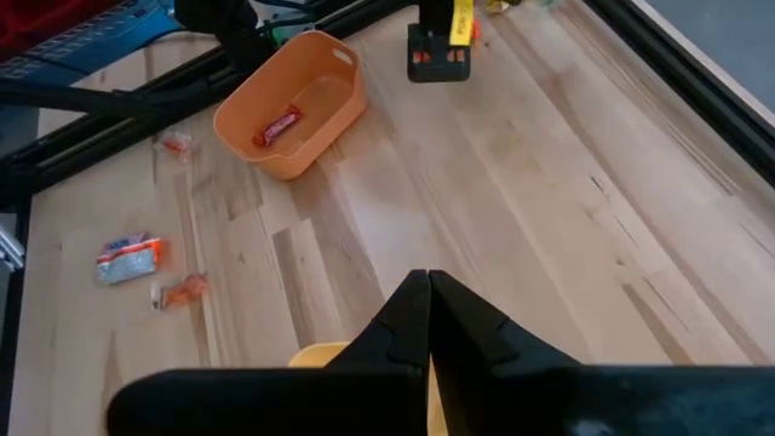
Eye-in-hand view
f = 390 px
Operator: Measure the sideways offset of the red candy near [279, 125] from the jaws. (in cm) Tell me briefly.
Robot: 14.3 centimeters to the left, more or less.
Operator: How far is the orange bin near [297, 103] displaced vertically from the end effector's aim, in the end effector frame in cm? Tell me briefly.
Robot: Should be 2.0 centimeters up.
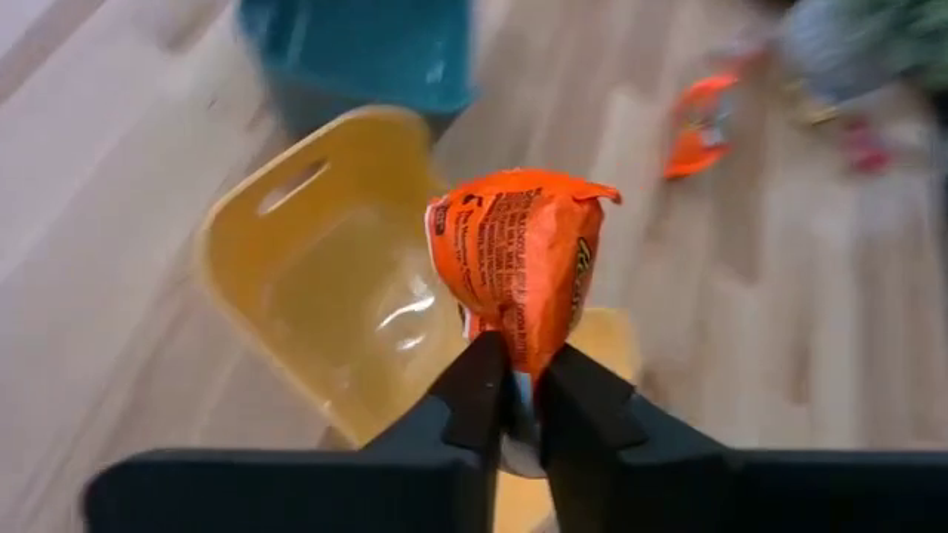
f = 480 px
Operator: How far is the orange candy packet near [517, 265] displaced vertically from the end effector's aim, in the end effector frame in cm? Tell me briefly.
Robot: Should be 2.6 centimeters up.
